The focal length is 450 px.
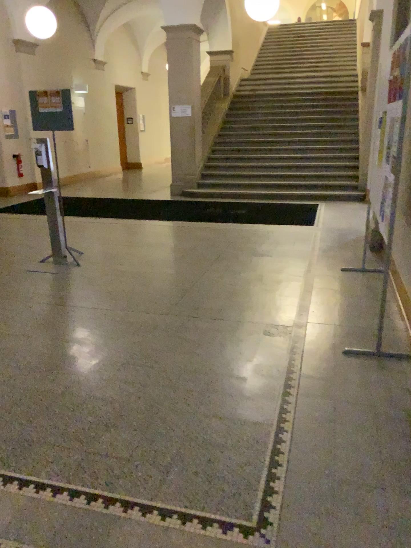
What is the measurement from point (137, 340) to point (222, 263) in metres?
1.88

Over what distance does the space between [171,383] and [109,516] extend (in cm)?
97

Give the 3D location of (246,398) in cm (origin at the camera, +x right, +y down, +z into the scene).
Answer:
(23, 72, 250)

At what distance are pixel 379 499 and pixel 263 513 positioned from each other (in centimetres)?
47

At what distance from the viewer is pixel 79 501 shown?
183cm

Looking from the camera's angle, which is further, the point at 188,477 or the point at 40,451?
the point at 40,451

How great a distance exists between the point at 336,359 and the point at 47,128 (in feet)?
12.3

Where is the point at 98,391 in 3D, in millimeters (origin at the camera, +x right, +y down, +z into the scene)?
(-606, 707, 2584)

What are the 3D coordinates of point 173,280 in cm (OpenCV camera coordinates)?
(-30, 12, 439)

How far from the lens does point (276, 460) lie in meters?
2.03

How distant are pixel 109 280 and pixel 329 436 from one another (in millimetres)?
2813

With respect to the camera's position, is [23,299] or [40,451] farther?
[23,299]

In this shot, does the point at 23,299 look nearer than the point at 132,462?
No

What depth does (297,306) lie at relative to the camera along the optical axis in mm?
3719

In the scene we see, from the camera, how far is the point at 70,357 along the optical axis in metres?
2.97

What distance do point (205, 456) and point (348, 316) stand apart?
73.9 inches

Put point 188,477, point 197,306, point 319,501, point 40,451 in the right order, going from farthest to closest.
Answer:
point 197,306 → point 40,451 → point 188,477 → point 319,501

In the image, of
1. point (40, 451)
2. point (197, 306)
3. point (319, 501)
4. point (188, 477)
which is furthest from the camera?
point (197, 306)

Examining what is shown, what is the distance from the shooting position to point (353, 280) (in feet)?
14.1

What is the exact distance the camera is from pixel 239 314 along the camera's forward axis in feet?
11.8

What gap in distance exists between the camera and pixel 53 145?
15.8 feet

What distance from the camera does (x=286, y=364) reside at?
9.35 feet

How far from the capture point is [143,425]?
2287 millimetres
